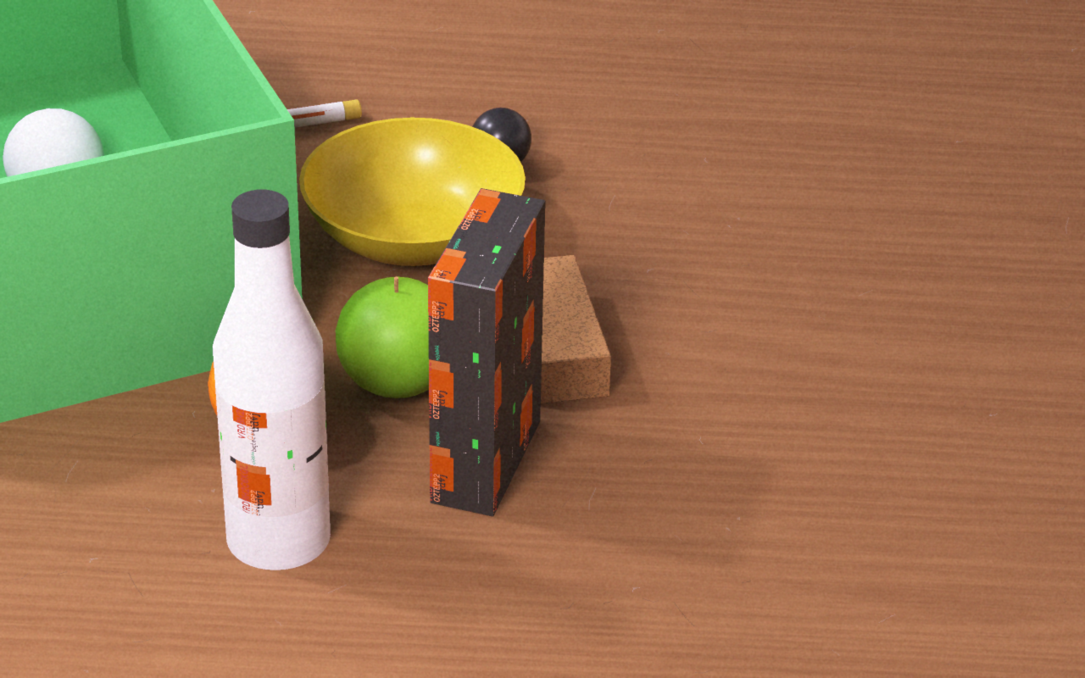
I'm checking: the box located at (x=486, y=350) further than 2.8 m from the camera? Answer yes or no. no
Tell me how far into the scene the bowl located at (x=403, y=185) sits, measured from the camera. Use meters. roughly 1.80 m
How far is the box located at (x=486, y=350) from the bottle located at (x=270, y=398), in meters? roughly 0.13 m
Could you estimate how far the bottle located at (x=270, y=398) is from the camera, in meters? roughly 1.43 m
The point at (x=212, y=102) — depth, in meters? roughly 1.72 m
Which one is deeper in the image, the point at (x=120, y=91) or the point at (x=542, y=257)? the point at (x=120, y=91)
